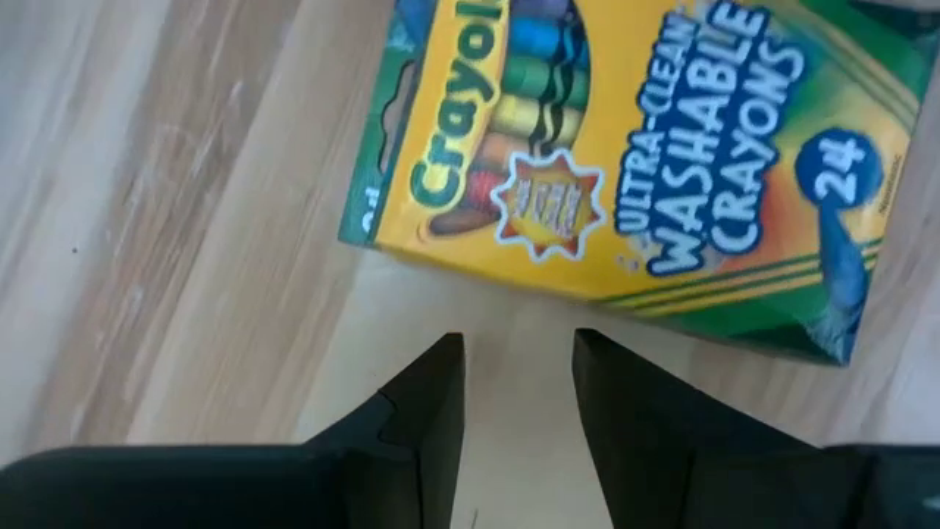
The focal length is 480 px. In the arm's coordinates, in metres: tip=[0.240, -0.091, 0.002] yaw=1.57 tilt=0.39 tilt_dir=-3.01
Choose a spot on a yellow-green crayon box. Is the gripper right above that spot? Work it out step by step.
Yellow-green crayon box: pixel (617, 163)
Where the gripper would land: (516, 344)
Offset right in the image ≈ 0.019 m
Offset up in the image ≈ 0.039 m
Image right, in the arm's axes = (cos(yaw), sin(yaw)) = (cos(1.57), sin(1.57)) = (0.001, 1.000)
Image up, in the arm's axes = (-sin(yaw), cos(yaw)) = (-1.000, 0.001)
Move = offset right × image right + offset up × image up = 0.019 × (0.001, 1.000) + 0.039 × (-1.000, 0.001) = (-0.039, 0.019) m
Target = tip + move = (0.240, -0.091) + (-0.039, 0.019) = (0.201, -0.072) m
Length of the move = √((-0.039)² + 0.019²) = 0.043 m
Lined up (within 0.02 m)? 0.043 ≥ 0.02, so no
